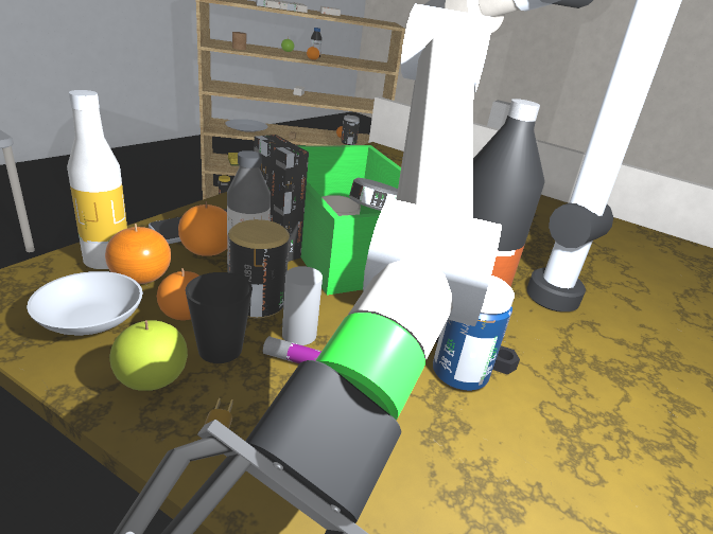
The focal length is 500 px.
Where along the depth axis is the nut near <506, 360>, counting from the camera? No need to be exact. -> about 24 in
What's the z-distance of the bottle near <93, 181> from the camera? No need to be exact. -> about 26 in
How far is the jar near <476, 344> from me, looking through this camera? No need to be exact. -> about 21 in
